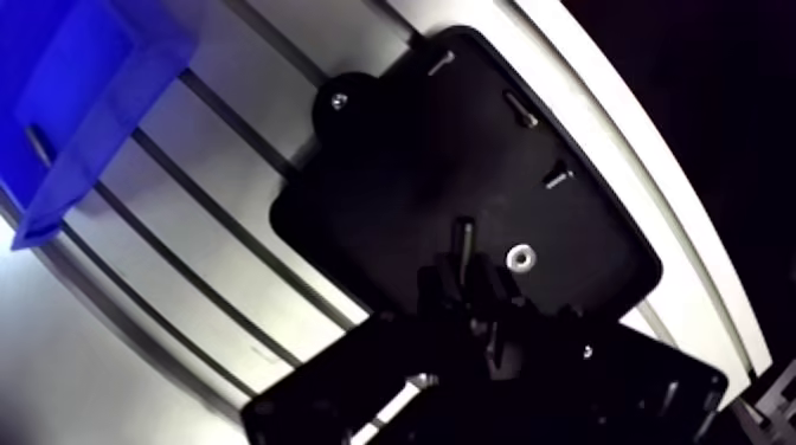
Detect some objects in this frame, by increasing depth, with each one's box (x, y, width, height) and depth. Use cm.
1. metal bolt: [505, 91, 34, 38], 22.1 cm
2. blue plastic bin: [0, 0, 195, 249], 23.0 cm
3. black plastic tray: [271, 27, 391, 293], 23.4 cm
4. metal bolt: [25, 125, 28, 43], 23.9 cm
5. silver metal washer: [506, 244, 32, 29], 25.8 cm

